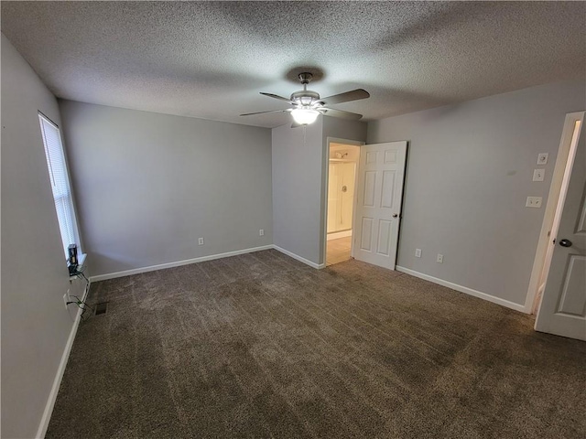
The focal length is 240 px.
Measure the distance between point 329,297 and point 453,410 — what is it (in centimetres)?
154

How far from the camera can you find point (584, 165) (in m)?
1.98

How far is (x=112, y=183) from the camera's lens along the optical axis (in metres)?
3.23

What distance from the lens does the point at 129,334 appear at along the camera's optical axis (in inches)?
88.5

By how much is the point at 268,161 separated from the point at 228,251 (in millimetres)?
1836

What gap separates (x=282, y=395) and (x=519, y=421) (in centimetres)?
145

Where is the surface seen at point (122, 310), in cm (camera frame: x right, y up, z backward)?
(-188, -100, -263)

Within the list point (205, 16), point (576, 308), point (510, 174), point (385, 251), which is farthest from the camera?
point (385, 251)

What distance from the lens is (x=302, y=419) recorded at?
146cm

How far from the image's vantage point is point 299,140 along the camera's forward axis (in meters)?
3.81

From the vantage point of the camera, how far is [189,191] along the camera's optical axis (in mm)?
3818

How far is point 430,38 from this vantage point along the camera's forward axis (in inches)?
60.2

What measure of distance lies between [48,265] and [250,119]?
2939 millimetres

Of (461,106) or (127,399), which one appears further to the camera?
(461,106)

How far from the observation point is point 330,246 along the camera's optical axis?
16.6 ft

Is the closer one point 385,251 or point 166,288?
point 166,288

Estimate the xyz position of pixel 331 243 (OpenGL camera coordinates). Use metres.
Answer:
(0.85, -0.53, -5.25)

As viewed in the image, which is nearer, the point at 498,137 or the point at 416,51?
the point at 416,51

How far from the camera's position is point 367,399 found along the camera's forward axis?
1592 mm

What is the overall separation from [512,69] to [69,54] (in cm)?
340

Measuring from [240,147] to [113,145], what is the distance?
1789 millimetres

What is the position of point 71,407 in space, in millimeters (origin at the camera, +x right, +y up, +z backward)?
(-1411, -1201, -1531)

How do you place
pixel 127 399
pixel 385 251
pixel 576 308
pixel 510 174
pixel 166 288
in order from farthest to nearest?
pixel 385 251 → pixel 166 288 → pixel 510 174 → pixel 576 308 → pixel 127 399
